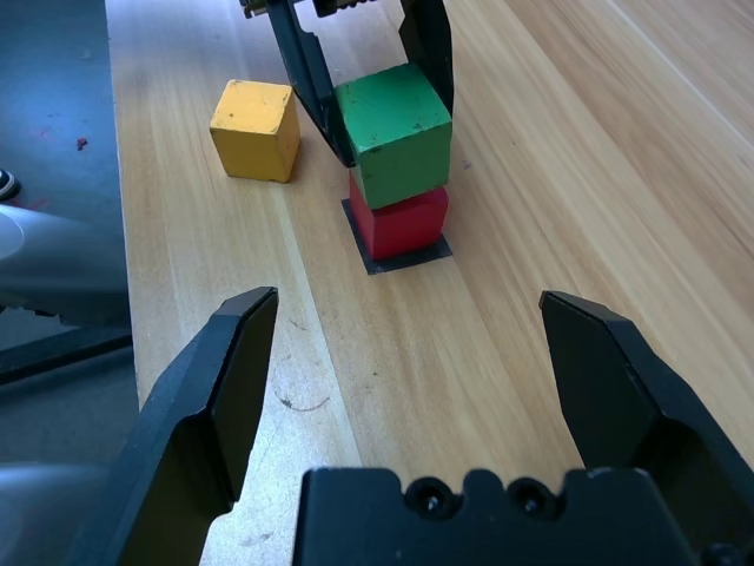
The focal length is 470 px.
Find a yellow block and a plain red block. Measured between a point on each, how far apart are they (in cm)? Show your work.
Yellow block: at (256, 127), depth ≈ 24.9 cm
Plain red block: at (401, 224), depth ≈ 23.3 cm
Offset in the image plane ≈ 9.3 cm
Depth offset = 24.9 − 23.3 = 1.6 cm
Distance = √(offset in the image plane² + depth offset²) = √(9.3² + 1.6²) = 9.4 cm
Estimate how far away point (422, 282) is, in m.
0.25
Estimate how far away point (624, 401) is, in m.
0.09
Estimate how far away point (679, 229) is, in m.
0.27
